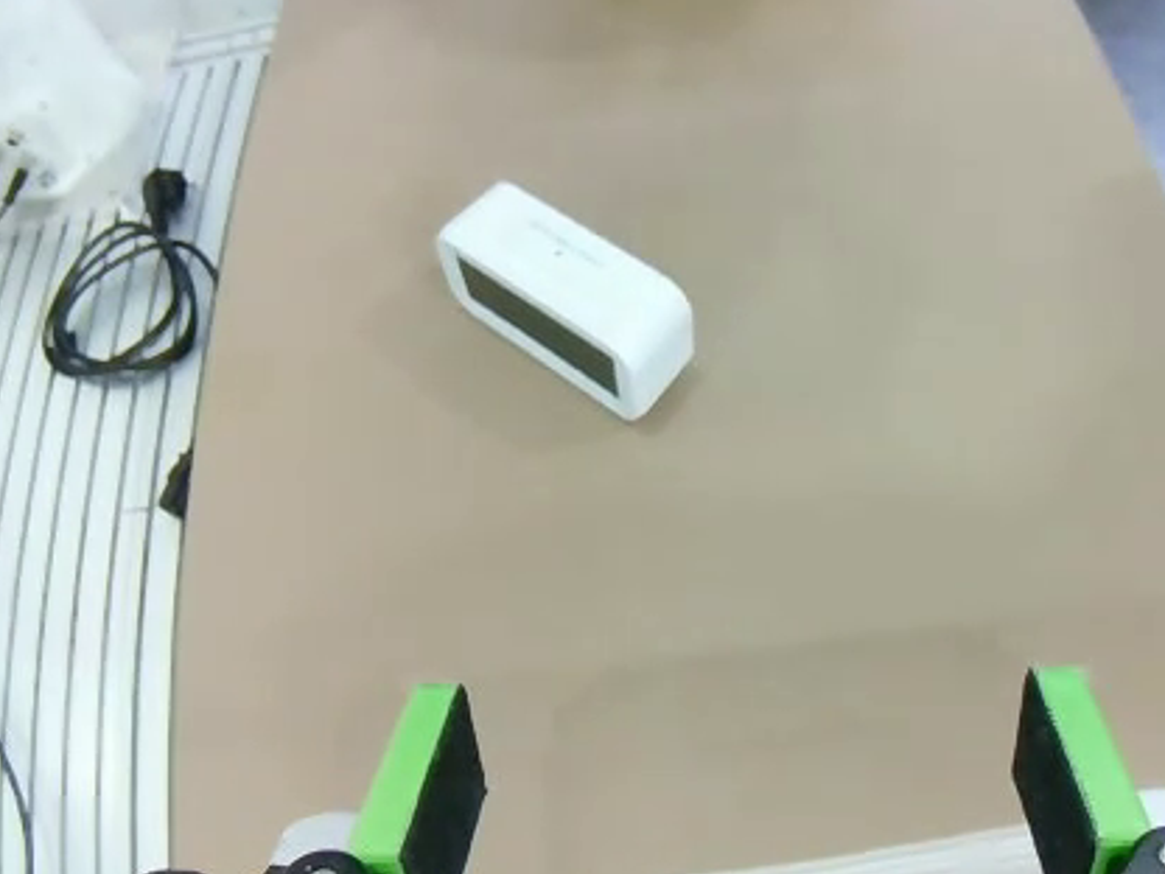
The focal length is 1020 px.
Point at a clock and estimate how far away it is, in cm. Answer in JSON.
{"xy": [564, 298], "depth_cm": 48.2}
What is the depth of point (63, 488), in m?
0.656
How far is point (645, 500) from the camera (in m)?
0.511
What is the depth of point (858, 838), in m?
0.432
